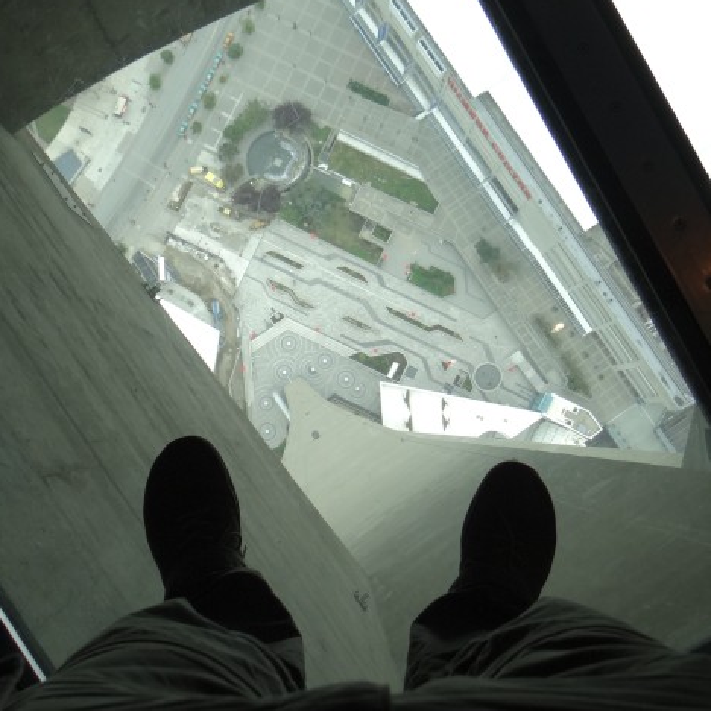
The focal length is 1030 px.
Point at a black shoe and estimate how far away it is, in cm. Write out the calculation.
Pixel: (192, 517)
Endpoints: (187, 436), (195, 590)
Apparent span = sqrt((195 - 187)^2 + (590 - 436)^2) = 154 px
Real span ≈ 24.0 cm
Depth = focal length * real span / apparent span = 1030 * 24.0 / 154 = 160.5 cm
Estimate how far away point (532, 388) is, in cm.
207.0
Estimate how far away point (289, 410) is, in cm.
224.0
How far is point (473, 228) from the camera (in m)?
2.106
